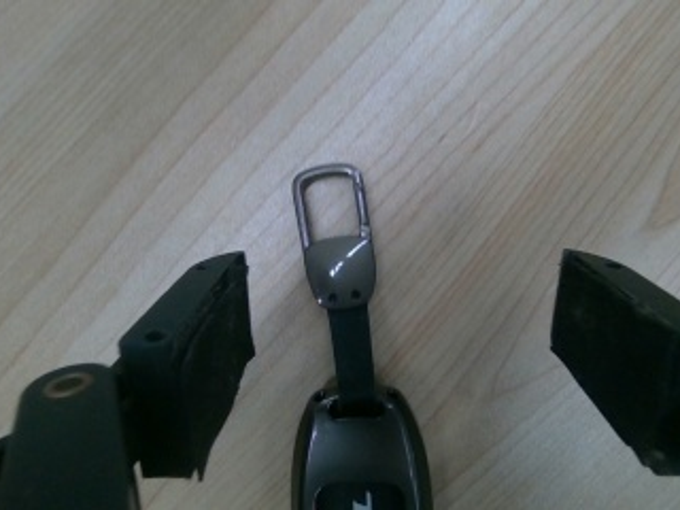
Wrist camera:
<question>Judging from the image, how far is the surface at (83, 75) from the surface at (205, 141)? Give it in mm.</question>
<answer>about 43 mm</answer>
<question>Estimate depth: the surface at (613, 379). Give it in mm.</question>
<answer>about 80 mm</answer>
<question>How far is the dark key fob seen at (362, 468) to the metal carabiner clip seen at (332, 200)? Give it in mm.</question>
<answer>about 78 mm</answer>
